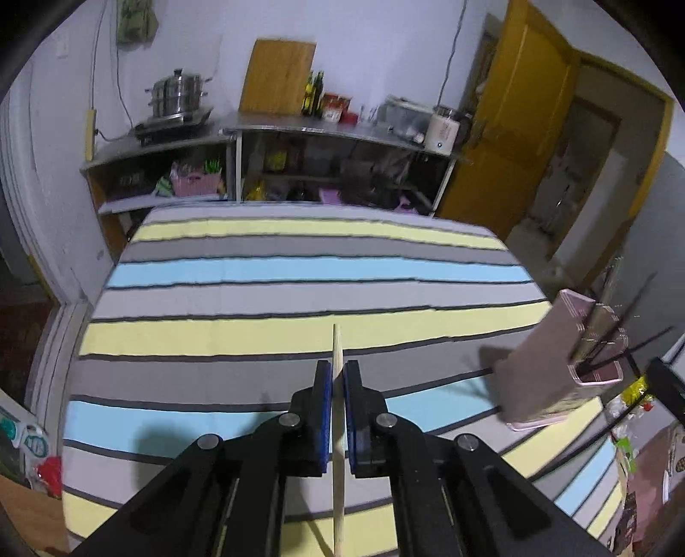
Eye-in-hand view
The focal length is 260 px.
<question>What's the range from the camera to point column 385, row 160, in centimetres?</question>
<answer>134.5 centimetres</answer>
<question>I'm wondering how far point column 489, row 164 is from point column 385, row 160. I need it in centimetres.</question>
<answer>63.5 centimetres</answer>
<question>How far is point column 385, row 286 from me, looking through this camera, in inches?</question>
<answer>13.8 inches</answer>
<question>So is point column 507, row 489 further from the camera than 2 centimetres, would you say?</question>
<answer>yep</answer>
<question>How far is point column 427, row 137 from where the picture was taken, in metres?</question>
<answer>1.037 metres</answer>
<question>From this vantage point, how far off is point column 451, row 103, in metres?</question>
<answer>1.218 metres</answer>
